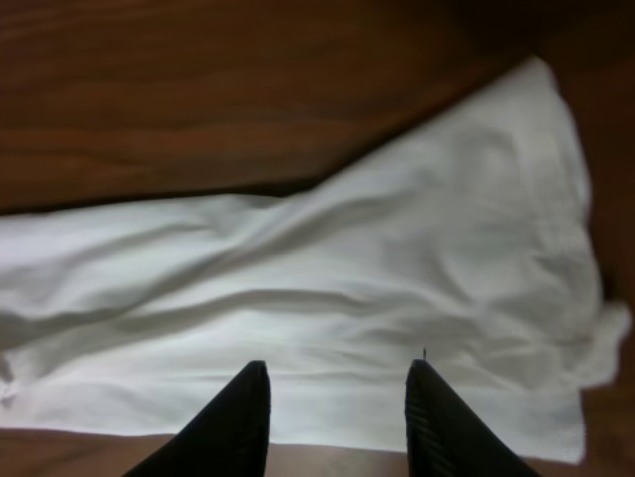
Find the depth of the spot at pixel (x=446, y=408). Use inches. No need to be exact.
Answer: 3 inches.
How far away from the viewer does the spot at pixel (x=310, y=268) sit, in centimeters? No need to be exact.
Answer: 24 centimeters.
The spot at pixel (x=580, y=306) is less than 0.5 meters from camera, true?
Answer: Yes.
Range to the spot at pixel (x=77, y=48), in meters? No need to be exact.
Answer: 0.23 meters.
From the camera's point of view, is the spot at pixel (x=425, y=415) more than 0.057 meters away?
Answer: Yes.
